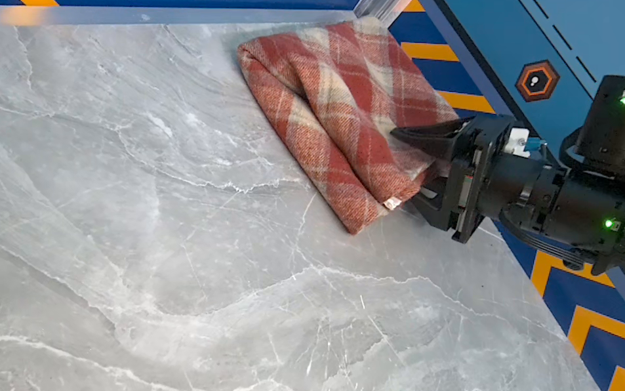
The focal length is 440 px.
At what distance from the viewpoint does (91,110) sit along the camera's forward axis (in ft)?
1.039

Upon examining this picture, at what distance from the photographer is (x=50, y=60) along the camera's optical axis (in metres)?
0.317

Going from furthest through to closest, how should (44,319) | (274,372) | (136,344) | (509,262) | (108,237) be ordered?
(509,262), (274,372), (108,237), (136,344), (44,319)

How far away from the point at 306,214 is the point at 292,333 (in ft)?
0.354

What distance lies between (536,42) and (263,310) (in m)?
0.476

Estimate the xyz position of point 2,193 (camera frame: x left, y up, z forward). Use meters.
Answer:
(0.191, 0.001, 0.250)

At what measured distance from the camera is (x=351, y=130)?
42.0 centimetres

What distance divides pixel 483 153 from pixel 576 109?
251 mm

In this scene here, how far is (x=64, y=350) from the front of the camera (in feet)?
0.751

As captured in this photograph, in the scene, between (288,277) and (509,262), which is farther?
(509,262)

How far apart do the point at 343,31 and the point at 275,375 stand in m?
0.379

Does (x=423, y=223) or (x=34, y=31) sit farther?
(x=423, y=223)

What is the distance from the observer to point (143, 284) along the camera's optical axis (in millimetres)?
276

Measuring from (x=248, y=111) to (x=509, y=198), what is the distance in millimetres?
240

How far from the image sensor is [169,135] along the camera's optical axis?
1.148ft

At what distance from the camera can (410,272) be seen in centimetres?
44.4

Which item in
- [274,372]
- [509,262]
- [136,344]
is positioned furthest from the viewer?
[509,262]

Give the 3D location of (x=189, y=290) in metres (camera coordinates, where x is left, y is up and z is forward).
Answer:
(0.087, -0.062, 0.293)

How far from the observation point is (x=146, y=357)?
25.4cm

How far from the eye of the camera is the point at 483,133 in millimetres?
414

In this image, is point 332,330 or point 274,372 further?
point 332,330

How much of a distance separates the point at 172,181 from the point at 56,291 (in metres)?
0.117

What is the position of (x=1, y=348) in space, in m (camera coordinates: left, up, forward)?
(0.167, -0.077, 0.211)
